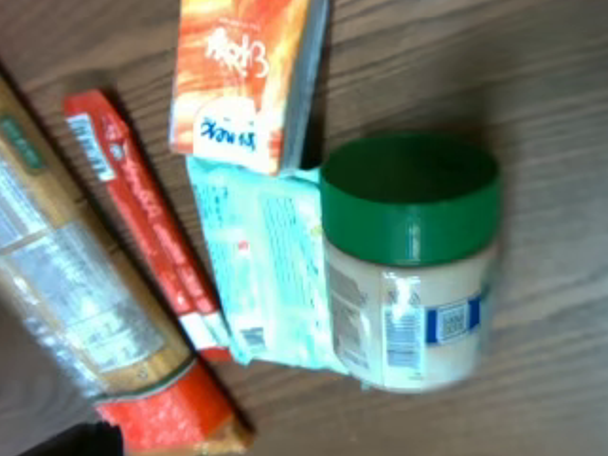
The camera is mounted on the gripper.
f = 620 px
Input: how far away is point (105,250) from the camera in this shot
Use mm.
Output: 341 mm.
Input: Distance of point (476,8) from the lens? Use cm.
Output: 22 cm.
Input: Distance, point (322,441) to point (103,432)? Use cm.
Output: 29 cm.
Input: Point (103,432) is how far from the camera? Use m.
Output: 0.10 m.
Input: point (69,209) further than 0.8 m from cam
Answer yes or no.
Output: No.
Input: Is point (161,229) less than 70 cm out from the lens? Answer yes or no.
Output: Yes.
